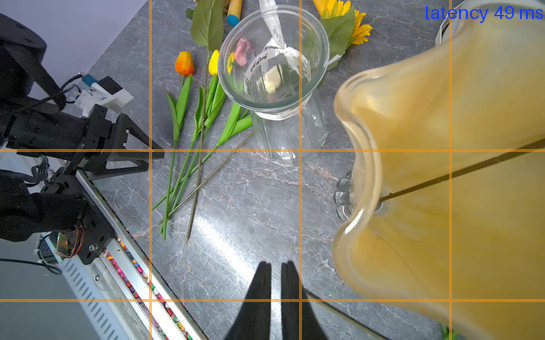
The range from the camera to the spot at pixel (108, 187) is 38.1 cm.
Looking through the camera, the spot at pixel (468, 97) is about 10.9 cm away.
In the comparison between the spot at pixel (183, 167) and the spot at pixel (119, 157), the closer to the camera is the spot at pixel (119, 157).
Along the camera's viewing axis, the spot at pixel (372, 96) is 9.3 cm out.
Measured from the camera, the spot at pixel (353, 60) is 33.6 cm away.
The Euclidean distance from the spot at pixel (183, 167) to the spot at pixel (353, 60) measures 35.4 cm.
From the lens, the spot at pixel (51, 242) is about 36.2 cm away.
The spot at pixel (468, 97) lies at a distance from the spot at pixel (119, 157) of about 35.4 cm.
